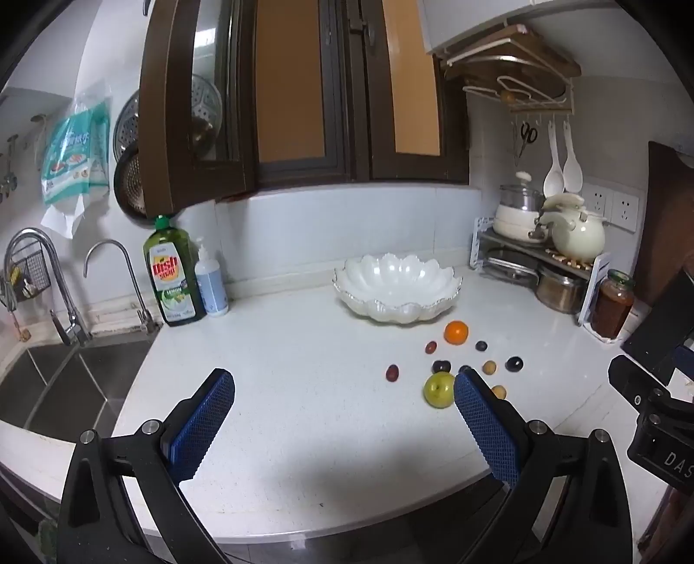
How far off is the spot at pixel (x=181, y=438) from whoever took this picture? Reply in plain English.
The distance between the camera and the spot at pixel (x=181, y=438) comes out to 6.1 centimetres.

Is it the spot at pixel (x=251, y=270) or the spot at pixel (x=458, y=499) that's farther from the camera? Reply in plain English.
Given the spot at pixel (x=251, y=270) and the spot at pixel (x=458, y=499), the farther one from the lens is the spot at pixel (x=251, y=270).

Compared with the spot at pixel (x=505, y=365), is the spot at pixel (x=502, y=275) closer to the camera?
nope

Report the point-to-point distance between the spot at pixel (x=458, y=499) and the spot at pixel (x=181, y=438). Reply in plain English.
The distance from the spot at pixel (x=458, y=499) to the spot at pixel (x=181, y=438) is 31.5 centimetres.

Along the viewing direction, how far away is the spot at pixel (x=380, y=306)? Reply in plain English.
The camera depth at the spot at pixel (x=380, y=306) is 46.3 centimetres.

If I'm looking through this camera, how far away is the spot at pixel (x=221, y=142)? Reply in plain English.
Seen from the camera, the spot at pixel (x=221, y=142) lies at a depth of 47.9 centimetres.

